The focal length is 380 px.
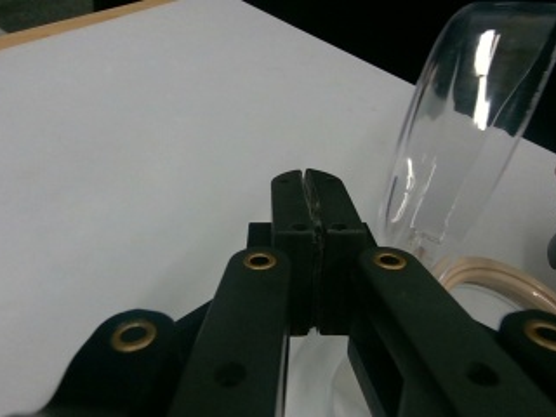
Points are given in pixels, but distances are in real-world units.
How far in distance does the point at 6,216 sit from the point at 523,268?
0.373 metres

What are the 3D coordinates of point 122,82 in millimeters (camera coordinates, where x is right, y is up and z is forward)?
(-140, 113, 337)

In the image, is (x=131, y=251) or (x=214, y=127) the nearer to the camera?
(x=131, y=251)

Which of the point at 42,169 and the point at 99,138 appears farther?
the point at 99,138

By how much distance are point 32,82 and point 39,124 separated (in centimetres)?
5.6

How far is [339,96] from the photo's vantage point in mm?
424

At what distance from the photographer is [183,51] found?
15.90 inches

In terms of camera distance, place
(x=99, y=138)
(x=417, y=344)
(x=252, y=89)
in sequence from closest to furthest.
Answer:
(x=417, y=344) → (x=99, y=138) → (x=252, y=89)

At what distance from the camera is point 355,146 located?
363mm

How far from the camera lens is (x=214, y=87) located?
1.215ft

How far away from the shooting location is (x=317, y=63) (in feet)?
1.538

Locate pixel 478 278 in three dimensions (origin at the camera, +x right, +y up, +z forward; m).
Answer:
(0.143, -0.050, 0.268)

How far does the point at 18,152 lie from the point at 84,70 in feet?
0.386

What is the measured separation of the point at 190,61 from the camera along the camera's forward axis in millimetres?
392

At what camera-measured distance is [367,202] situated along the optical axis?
1.023 feet

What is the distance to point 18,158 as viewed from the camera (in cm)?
25.0

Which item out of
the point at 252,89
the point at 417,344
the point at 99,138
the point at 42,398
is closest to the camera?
the point at 417,344

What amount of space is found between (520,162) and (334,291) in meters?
0.433

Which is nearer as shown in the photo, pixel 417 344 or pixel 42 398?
pixel 417 344

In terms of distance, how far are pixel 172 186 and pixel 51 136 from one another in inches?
3.81

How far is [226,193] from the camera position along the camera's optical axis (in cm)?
27.8

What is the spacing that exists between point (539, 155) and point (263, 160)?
35.1cm

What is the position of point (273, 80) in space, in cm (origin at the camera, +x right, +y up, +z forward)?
(-0.5, 13.9, 40.9)
